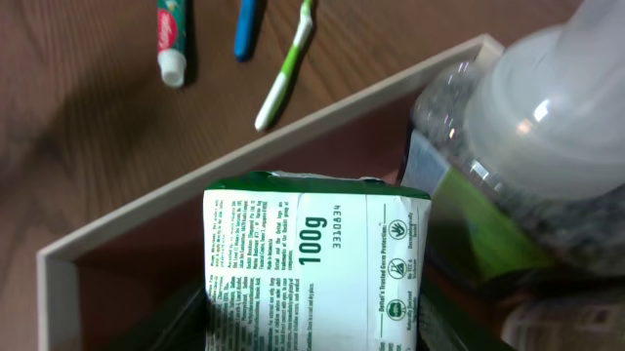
The range from the camera to the point at (389, 285) is 69 millimetres.
The estimated depth of the point at (318, 88) from the camera is 247 millimetres.
The distance from the camera to the point at (282, 187) is 74 millimetres.
In camera coordinates, the point at (529, 83) has a depth of 74 millimetres.
The camera sees the point at (181, 17) at a depth of 286 millimetres.
